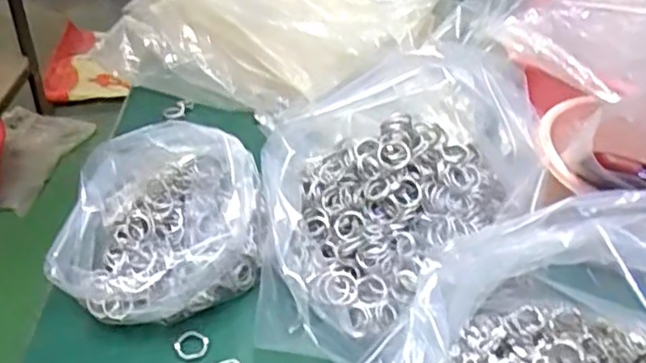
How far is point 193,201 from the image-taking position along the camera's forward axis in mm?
499

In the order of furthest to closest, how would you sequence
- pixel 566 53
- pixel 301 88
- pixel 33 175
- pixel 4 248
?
pixel 33 175 > pixel 4 248 > pixel 301 88 > pixel 566 53

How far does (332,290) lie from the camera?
18.02 inches

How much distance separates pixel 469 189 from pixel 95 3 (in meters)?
2.057

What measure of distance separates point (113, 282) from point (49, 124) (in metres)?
1.327

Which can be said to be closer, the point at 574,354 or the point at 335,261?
the point at 574,354

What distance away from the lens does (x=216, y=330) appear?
1.526 ft

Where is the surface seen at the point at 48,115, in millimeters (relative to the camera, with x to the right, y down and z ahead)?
(-703, -170, 1696)

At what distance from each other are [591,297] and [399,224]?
0.435 feet

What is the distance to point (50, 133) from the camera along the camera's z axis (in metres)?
1.628

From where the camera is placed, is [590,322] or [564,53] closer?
[590,322]

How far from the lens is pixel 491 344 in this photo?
384 mm

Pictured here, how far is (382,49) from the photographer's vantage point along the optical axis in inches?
26.52

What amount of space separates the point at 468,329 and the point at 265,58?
35.7 cm

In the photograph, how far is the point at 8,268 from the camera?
1.370m

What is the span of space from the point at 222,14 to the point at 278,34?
0.058 metres

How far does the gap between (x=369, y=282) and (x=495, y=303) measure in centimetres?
9.2

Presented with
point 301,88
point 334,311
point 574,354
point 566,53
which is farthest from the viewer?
point 301,88

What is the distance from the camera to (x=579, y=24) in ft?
1.902

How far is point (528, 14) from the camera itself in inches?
23.49

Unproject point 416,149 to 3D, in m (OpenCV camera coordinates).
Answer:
(0.064, -0.022, 0.480)

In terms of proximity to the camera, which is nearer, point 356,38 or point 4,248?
point 356,38

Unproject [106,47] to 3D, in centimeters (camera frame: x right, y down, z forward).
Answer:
(-21.1, -13.1, 64.8)
